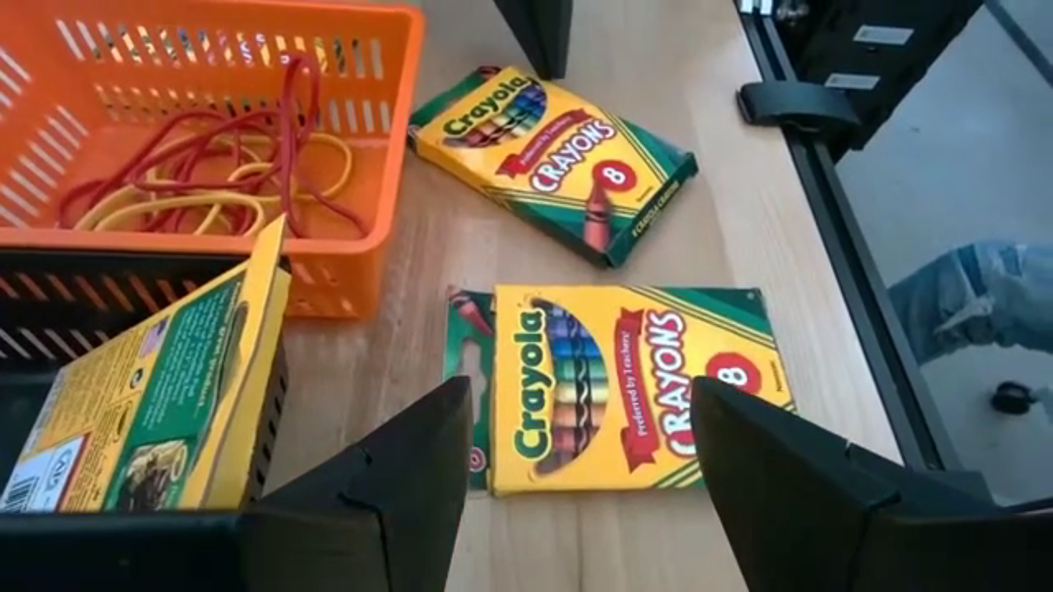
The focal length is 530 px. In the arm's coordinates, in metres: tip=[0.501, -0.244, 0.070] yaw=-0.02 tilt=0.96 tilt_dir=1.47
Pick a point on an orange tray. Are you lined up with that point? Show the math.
Orange tray: at (111, 63)
Spot straight below the gripper: (542, 476)
Offset right in the image ≈ -0.169 m
Offset up in the image ≈ 0.144 m
Image right, in the arm's axes = (cos(yaw), sin(yaw)) = (cos(-0.02), sin(-0.02)) = (1.000, -0.020)
Image up, in the arm's axes = (-sin(yaw), cos(yaw)) = (0.020, 1.000)
Move = offset right × image right + offset up × image up = -0.169 × (1.000, -0.020) + 0.144 × (0.020, 1.000) = (-0.166, 0.147) m
New position = tip + move = (0.501, -0.244) + (-0.166, 0.147) = (0.335, -0.097) m
Distance to move = √((-0.166)² + 0.147²) = 0.222 m
Lined up (within 0.02 m)? 0.222 ≥ 0.02, so no
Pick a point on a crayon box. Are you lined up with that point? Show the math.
Crayon box: at (550, 155)
Spot straight below the gripper: (542, 476)
Offset right in the image ≈ 0.004 m
Offset up in the image ≈ 0.136 m
Image right, in the arm's axes = (cos(yaw), sin(yaw)) = (cos(-0.02), sin(-0.02)) = (1.000, -0.020)
Image up, in the arm's axes = (-sin(yaw), cos(yaw)) = (0.020, 1.000)
Move = offset right × image right + offset up × image up = 0.004 × (1.000, -0.020) + 0.136 × (0.020, 1.000) = (0.007, 0.136) m
New position = tip + move = (0.501, -0.244) + (0.007, 0.136) = (0.508, -0.108) m
Distance to move = √(0.007² + 0.136²) = 0.136 m
Lined up (within 0.02 m)? 0.136 ≥ 0.02, so no
